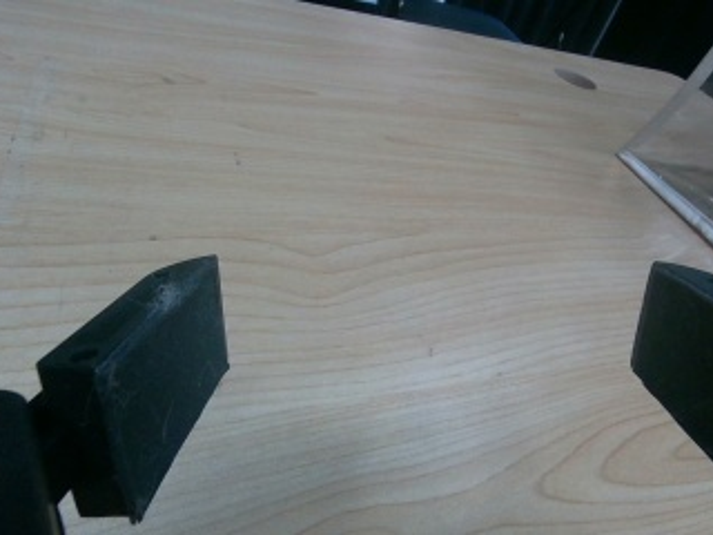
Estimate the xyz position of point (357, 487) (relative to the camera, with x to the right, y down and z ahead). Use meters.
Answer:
(0.001, 0.067, 0.148)

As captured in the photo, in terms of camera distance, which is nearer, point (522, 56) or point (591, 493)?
point (591, 493)

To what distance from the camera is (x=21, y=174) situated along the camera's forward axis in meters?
0.214

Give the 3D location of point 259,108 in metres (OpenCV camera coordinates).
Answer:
(-0.059, -0.098, 0.303)

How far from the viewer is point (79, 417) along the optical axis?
6.4 centimetres

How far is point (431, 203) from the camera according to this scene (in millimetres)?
268

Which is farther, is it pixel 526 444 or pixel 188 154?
pixel 188 154

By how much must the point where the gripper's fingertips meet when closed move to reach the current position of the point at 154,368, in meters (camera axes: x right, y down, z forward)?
(-0.047, 0.008, -0.039)

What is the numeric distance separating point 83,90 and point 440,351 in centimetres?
23.8

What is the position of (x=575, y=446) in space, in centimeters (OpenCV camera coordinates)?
(8.2, 6.7, 17.4)

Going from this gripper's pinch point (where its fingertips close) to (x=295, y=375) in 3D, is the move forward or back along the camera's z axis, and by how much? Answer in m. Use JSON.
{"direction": "forward", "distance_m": 0.059}

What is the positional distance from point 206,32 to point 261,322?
27.7 centimetres

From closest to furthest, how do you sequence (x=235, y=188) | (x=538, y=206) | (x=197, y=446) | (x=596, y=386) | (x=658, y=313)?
(x=658, y=313) → (x=197, y=446) → (x=596, y=386) → (x=235, y=188) → (x=538, y=206)

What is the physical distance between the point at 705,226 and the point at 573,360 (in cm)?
19.2

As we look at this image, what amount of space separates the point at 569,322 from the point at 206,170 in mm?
191

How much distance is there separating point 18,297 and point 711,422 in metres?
0.198

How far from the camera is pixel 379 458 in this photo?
0.156 metres

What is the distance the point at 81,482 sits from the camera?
6.7 centimetres

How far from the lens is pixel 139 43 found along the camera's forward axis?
0.328m

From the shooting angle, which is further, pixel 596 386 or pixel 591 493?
pixel 596 386

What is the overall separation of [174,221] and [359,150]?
0.407ft

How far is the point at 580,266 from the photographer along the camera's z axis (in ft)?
0.848

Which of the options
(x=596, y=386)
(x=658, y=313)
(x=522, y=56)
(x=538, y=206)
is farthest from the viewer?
(x=522, y=56)

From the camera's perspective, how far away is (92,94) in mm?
272

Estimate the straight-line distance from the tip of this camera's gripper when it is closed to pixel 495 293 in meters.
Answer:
0.124

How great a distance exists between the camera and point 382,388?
175mm

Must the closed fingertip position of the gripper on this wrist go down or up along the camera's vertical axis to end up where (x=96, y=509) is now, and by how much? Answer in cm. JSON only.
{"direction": "down", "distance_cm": 2.6}
